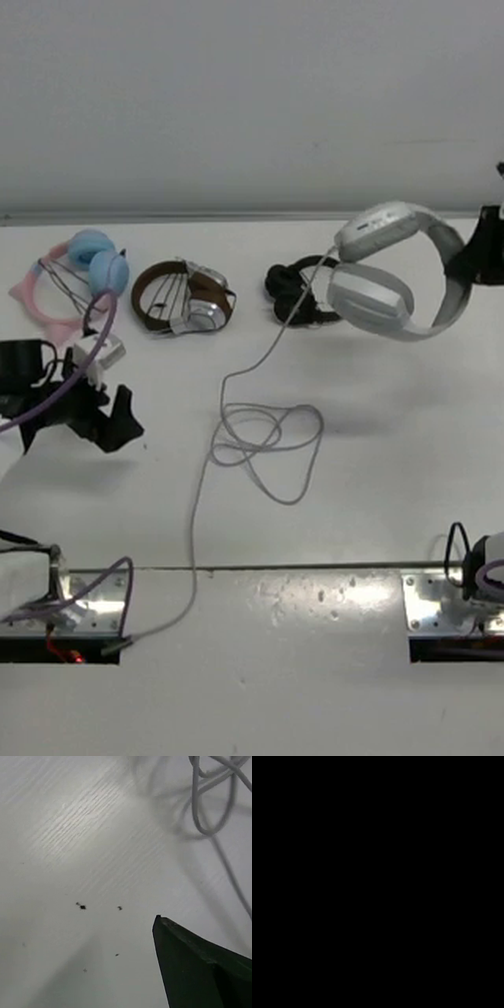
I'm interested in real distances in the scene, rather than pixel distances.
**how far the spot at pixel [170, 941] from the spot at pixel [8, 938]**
Roughly 142 millimeters.

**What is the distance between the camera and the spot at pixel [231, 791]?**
Roughly 283 millimeters.

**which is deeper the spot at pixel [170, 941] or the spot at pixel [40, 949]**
The spot at pixel [40, 949].

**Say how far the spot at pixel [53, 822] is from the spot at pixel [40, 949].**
Roughly 100 millimeters.

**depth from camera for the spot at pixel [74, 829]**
Roughly 236 millimeters.

